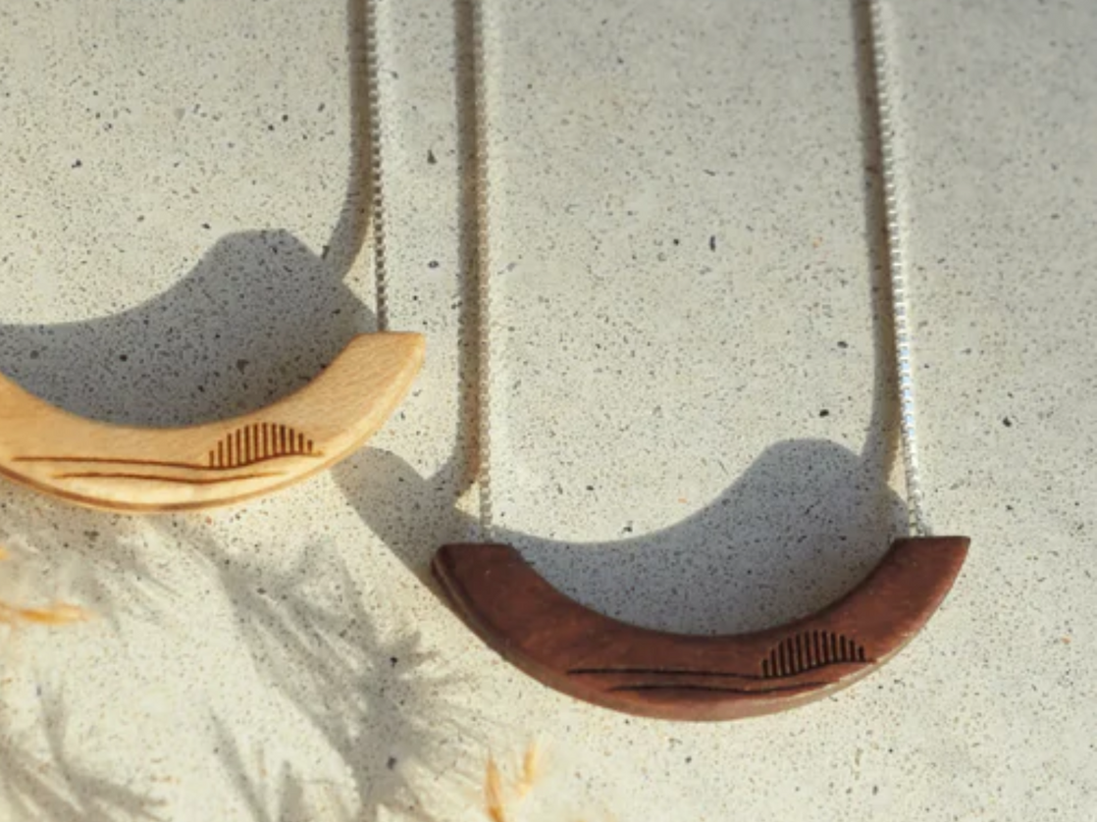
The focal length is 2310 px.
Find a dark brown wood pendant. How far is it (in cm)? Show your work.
Pixel: (696, 658)
Endpoints: (484, 638), (921, 625)
Apparent size = sqrt((921 - 484)**2 + (638 - 625)**2) = 437 px
Physical size ~ 4.9 cm
Depth = focal length * physical size / apparent size = 2310 * 4.9 / 437 = 25.9 cm
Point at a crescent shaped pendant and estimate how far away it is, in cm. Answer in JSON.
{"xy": [159, 448], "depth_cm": 25.8}
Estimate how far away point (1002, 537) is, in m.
0.27
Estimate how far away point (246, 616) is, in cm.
26.3
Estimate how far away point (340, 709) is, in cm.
26.1
